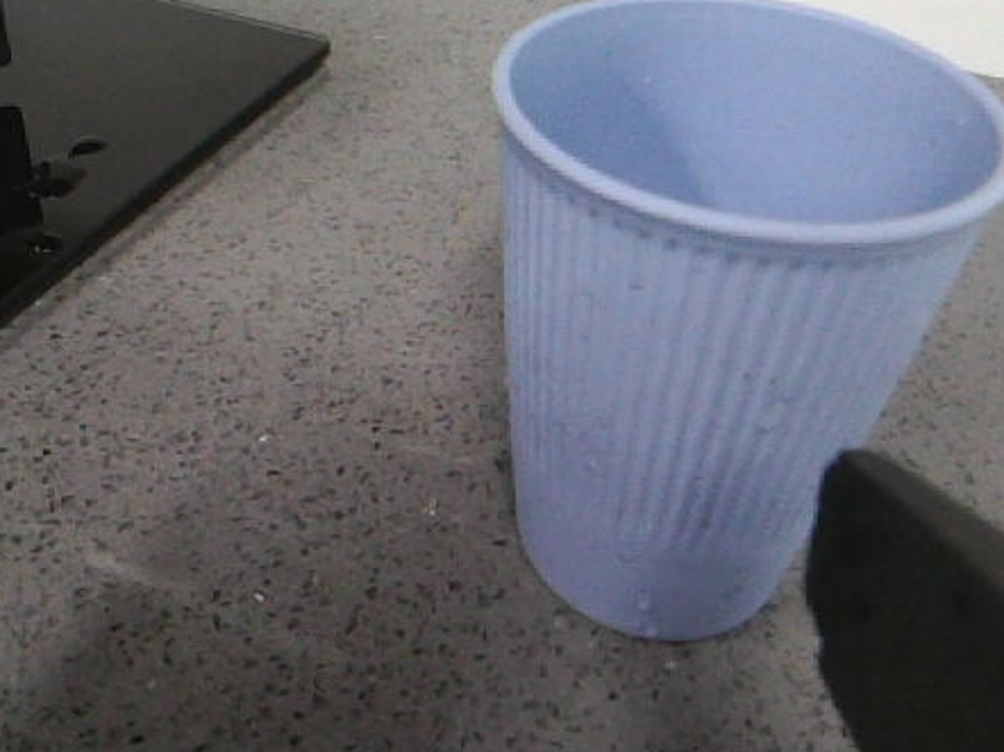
1. Compute the real length of the light blue ribbed plastic cup.
(A) 0.064 m
(B) 0.116 m
(B)
2. Is the breadth of the light blue ribbed plastic cup smaller than 0.04 m?
(A) No
(B) Yes
(A)
3. how far away is the light blue ribbed plastic cup from the camera in this shot
(A) 0.483 m
(B) 0.224 m
(B)
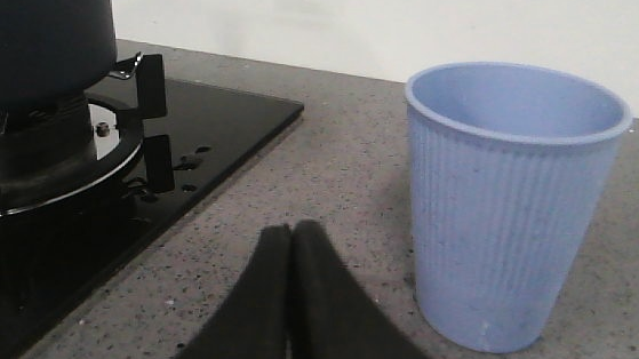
4. how far away is the light blue ribbed plastic cup from the camera in this shot
(A) 0.124 m
(B) 0.185 m
(B)
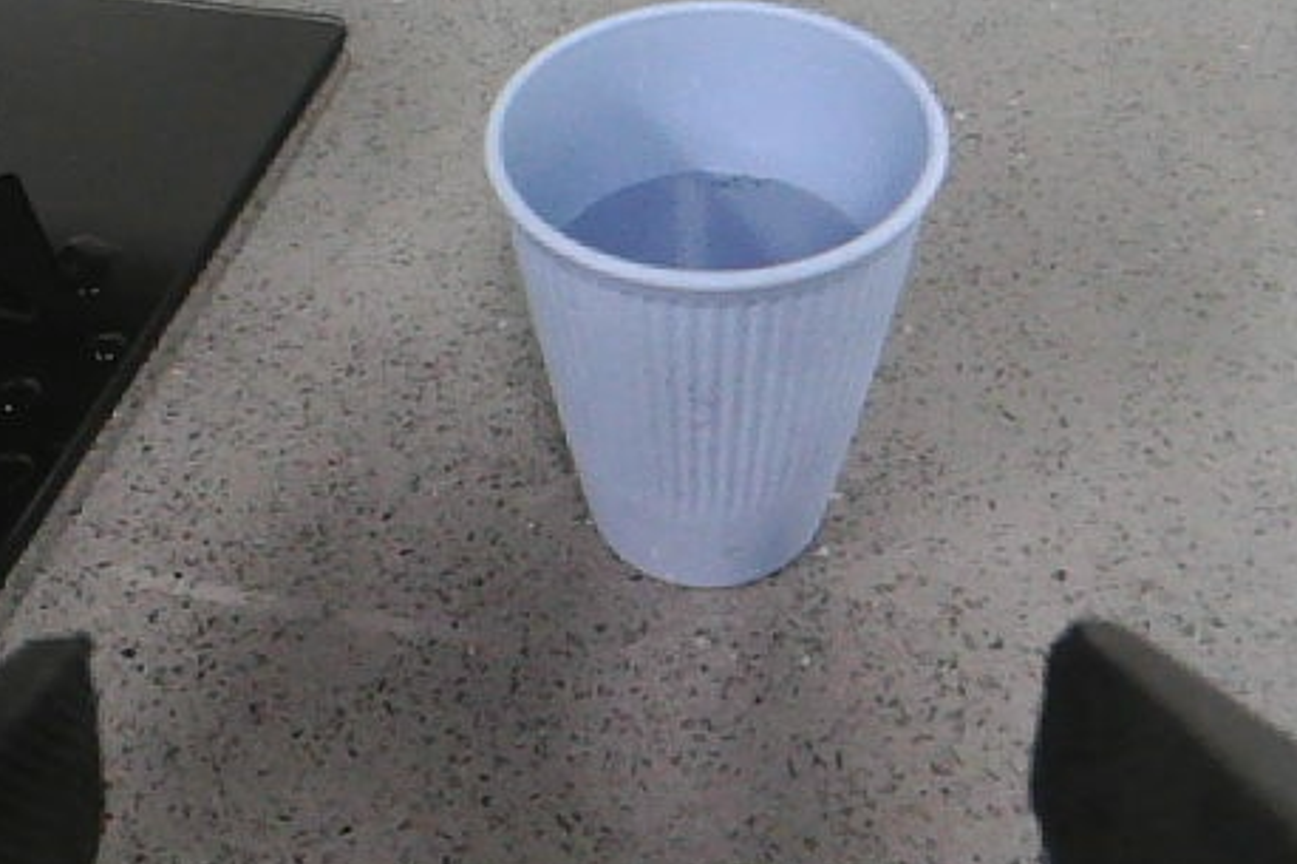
5. how far away is the light blue ribbed plastic cup from the camera in this shot
(A) 0.149 m
(B) 0.285 m
(C) 0.545 m
(B)
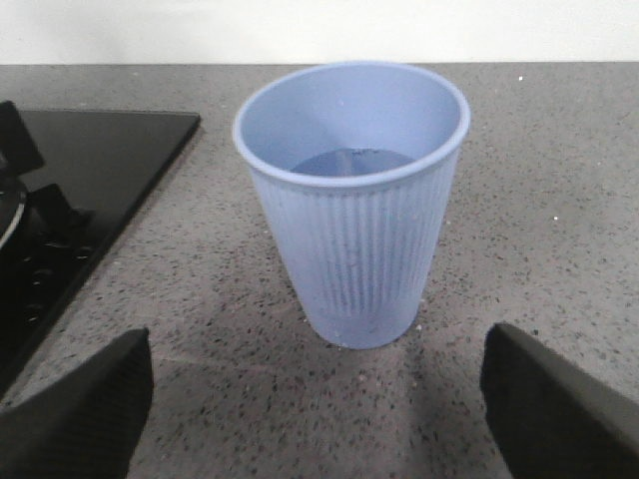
6. how far away is the light blue ribbed plastic cup from the camera in this shot
(A) 0.277 m
(B) 0.049 m
(C) 0.156 m
(D) 0.087 m
(C)
